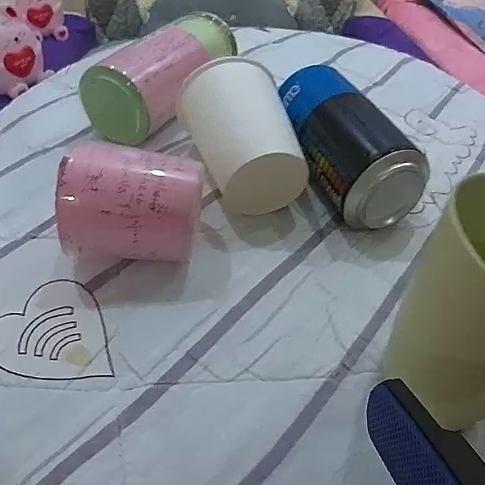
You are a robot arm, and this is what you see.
> Going sideways from the left border of the picture to the white paper cup at (234, 116), would the path cross the green cup at (483, 322)'s horizontal position?
no
> A tray lid slides in from the camera's right side. Which is hidden last: the pink cup at (123, 203) or the white paper cup at (234, 116)?
the pink cup
> If we want the pink cup at (123, 203) and the green cup at (483, 322) less likely to touch, which way should the green cup at (483, 322) be nudged sideways in the picture, right or left?
right
> If the true camera distance of the green cup at (483, 322) were mistakenly recorded as the distance of the pink cup at (123, 203), would the recorded value for the pink cup at (123, 203) be too high or too low?
too low
> If a portrait-mode effect kept the foreground crisp and blurred the background, which of the pink cup at (123, 203) or the green cup at (483, 322) would end up sharper?
the green cup
